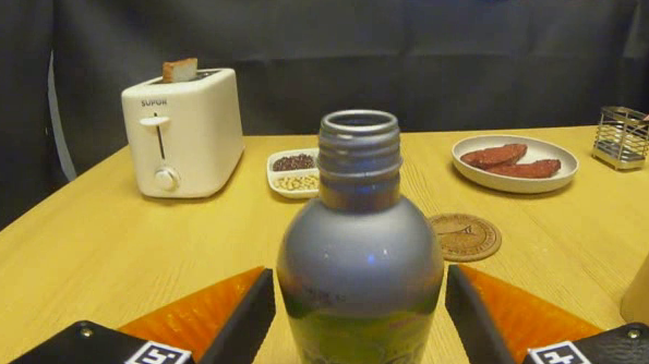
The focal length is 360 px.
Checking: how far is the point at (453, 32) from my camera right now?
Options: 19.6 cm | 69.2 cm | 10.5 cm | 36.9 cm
69.2 cm
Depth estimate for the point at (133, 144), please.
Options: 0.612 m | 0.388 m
0.388 m
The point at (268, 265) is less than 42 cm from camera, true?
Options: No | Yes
Yes
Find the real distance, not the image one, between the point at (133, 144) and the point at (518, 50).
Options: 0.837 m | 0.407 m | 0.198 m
0.837 m
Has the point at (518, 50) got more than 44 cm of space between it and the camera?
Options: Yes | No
Yes
